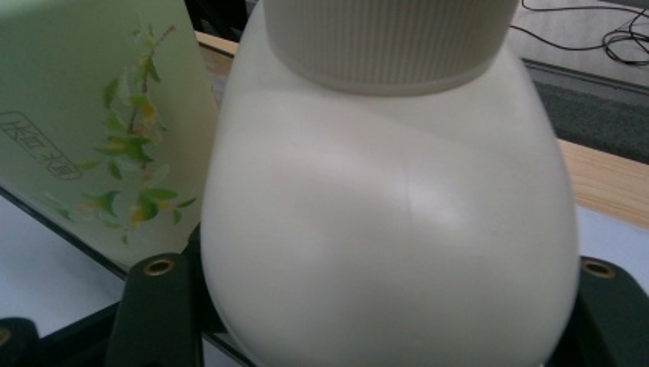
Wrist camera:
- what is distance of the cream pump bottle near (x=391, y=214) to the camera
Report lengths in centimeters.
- 5.9 centimeters.
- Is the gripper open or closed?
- The gripper is open, with its fingers spread apart.
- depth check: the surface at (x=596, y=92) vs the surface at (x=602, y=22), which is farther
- The surface at (x=602, y=22).
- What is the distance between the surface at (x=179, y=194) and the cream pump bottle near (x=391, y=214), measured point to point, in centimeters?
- 9.0 centimeters.
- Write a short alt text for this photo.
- White bottle between dark gripper fingers
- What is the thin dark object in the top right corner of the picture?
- It is a black cable, partly looped and tangled.
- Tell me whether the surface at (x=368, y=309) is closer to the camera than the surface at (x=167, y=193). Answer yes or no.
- Yes.
